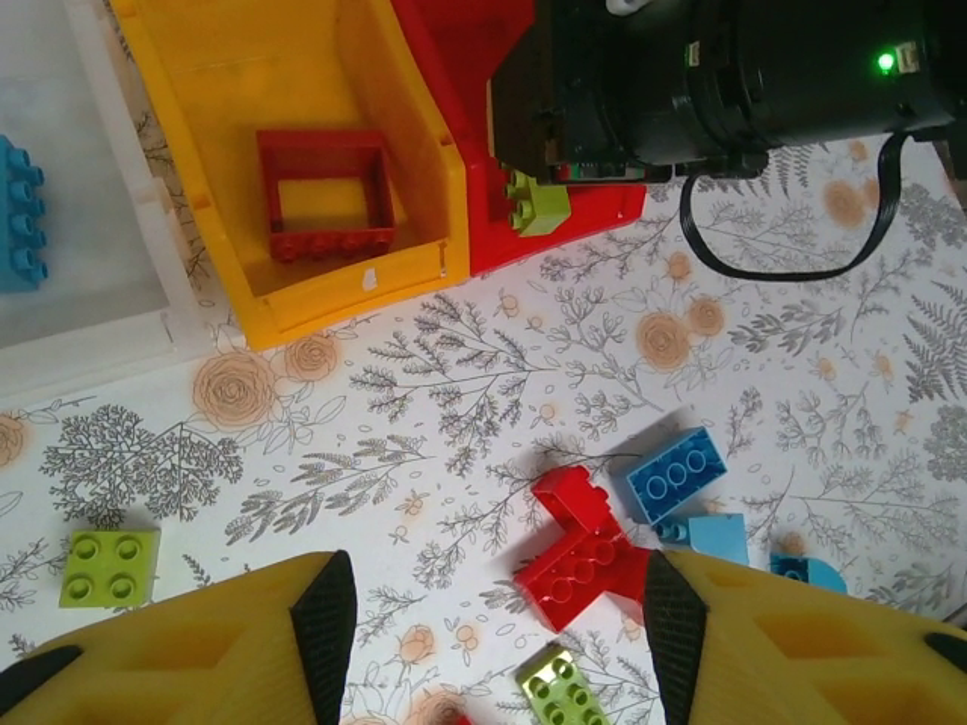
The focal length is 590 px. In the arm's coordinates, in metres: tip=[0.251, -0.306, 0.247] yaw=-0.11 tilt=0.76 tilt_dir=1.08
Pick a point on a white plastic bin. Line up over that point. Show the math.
White plastic bin: at (91, 227)
Where the gripper would land: (350, 533)
Offset right in the image ≈ -0.137 m
Offset up in the image ≈ 0.152 m
Image right, in the arm's axes = (cos(yaw), sin(yaw)) = (cos(-0.11), sin(-0.11)) = (0.994, -0.110)
Image up, in the arm's axes = (-sin(yaw), cos(yaw)) = (0.110, 0.994)
Move = offset right × image right + offset up × image up = -0.137 × (0.994, -0.110) + 0.152 × (0.110, 0.994) = (-0.119, 0.166) m
New position = tip + move = (0.251, -0.306) + (-0.119, 0.166) = (0.132, -0.140) m
Length of the move = √((-0.119)² + 0.166²) = 0.204 m
Lined up before moving (within 0.02 m)? 0.204 ≥ 0.02, so no
